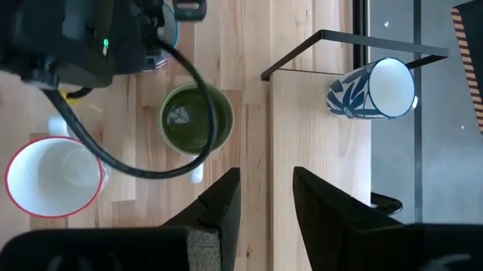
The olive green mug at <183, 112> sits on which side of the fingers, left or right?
I'm going with left.
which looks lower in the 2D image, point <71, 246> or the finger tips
Point <71, 246> is lower in the 2D image.
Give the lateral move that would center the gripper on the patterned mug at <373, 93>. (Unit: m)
Probably 0.155 metres to the right.
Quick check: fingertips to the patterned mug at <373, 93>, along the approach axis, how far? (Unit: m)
That'd be 0.221 metres.
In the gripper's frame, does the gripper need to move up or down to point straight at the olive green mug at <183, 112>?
The gripper should go down.
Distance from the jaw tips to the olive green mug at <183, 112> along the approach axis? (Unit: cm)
That'd be 27.9 centimetres.
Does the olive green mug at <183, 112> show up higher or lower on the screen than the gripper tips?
In the shot, the olive green mug at <183, 112> appears higher than the gripper tips.
